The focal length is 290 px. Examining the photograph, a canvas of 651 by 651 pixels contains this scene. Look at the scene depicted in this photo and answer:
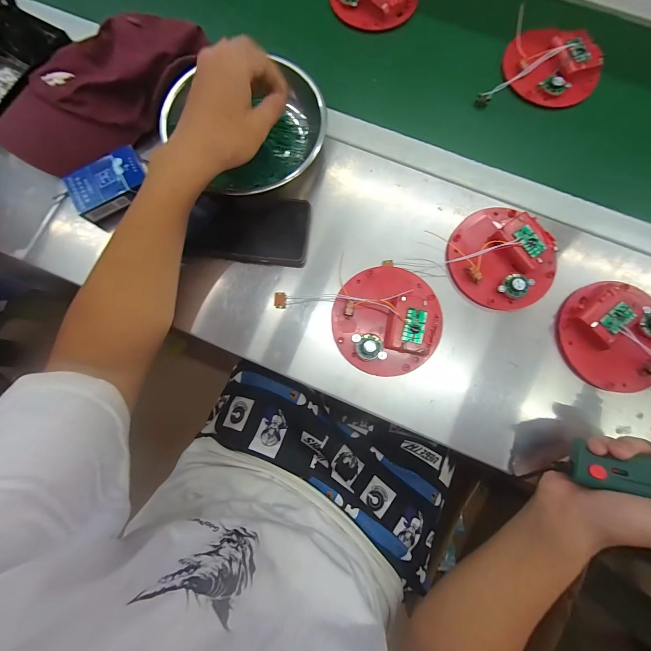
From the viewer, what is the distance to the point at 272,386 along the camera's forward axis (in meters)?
0.455

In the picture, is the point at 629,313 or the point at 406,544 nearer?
the point at 629,313

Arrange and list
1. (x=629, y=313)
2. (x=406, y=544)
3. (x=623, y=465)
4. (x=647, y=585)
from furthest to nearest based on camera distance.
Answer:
(x=647, y=585), (x=406, y=544), (x=629, y=313), (x=623, y=465)

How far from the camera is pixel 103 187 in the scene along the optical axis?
1.122 feet

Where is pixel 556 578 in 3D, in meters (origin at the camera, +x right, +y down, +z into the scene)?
(0.216, 0.237, 0.274)

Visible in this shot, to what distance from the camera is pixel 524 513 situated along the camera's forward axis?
303mm

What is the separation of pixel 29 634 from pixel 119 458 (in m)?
0.138

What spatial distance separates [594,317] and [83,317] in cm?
52.5

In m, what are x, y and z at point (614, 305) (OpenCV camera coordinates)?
(0.310, -0.021, 0.314)

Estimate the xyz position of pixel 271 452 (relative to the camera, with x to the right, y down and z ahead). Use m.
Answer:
(-0.076, 0.177, 0.409)

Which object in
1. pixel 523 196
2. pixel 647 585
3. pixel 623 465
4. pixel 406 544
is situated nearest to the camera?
pixel 623 465

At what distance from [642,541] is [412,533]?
0.247 metres

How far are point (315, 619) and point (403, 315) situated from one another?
297mm

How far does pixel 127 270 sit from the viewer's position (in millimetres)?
291

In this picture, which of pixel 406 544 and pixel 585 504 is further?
pixel 406 544

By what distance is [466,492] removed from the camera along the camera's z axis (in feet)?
2.087

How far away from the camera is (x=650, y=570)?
37.85 inches

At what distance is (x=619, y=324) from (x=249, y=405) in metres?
0.462

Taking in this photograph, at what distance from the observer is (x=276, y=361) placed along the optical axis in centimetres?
32.8

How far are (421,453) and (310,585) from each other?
0.220m

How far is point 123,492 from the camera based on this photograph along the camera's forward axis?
257 mm

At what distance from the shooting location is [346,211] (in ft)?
1.173
